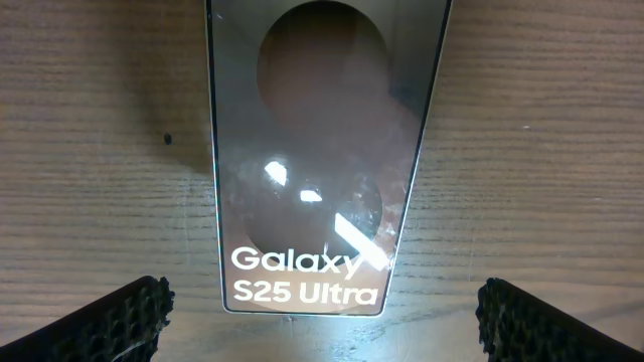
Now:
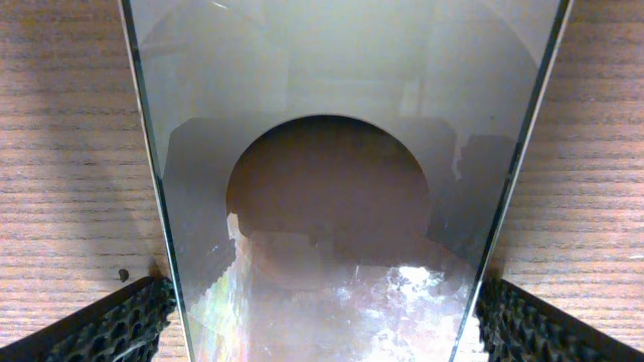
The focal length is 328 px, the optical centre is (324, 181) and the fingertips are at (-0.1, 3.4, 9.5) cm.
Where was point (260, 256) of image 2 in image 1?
[277, 110]
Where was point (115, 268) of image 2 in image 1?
[161, 134]
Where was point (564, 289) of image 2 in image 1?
[481, 153]
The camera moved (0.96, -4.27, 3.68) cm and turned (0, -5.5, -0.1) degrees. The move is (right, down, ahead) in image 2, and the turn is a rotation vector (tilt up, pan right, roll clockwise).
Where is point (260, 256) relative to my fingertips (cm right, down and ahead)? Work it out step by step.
Same point in image 1: (277, 110)
Lens distortion: small
Corrected for the turn = (277, 110) rotated by (0, 5.5, 0.1) degrees = (309, 111)
Parallax in y = 111 - 256 = -145 px
Pixels from centre = 111 - 181 = -70 px
Depth = (focal length * move down - pixels from centre * move ahead) / parallax = (328 * (-4.27) - (-70) * 3.68) / (-145) = (-1400.56 - (-257.6)) / (-145) = -1142.96 / (-145) = 7.9 cm
Right of the camera = (x - centre x) * depth / focal length = (260 - 324) * 7.9 / 328 = -1.5 cm
Down from the camera = (y - centre y) * depth / focal length = (256 - 181) * 7.9 / 328 = 1.8 cm
Offset = (right, down, depth) - fingertips = (-1.5, 1.8, 7.9) - (-0.1, 3.4, 9.5) = (-1.4, -1.6, -1.6) cm
Is that point where the fingertips would close? no
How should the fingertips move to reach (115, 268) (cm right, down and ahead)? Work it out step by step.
Same point in image 1: (161, 134)
Lens distortion: small
Corrected for the turn = (161, 134) rotated by (0, 5.5, 0.1) degrees = (199, 136)
Parallax in y = 136 - 268 = -132 px
Pixels from centre = 136 - 181 = -45 px
Depth = (focal length * move down - pixels from centre * move ahead) / parallax = (328 * (-4.27) - (-45) * 3.68) / (-132) = (-1400.56 - (-165.6)) / (-132) = -1234.96 / (-132) = 9.4 cm
Right of the camera = (x - centre x) * depth / focal length = (115 - 324) * 9.4 / 328 = -6.0 cm
Down from the camera = (y - centre y) * depth / focal length = (268 - 181) * 9.4 / 328 = 2.5 cm
Offset = (right, down, depth) - fingertips = (-6.0, 2.5, 9.4) - (-0.1, 3.4, 9.5) = (-5.9, -0.9, -0.1) cm
Is that point where the fingertips would close? no
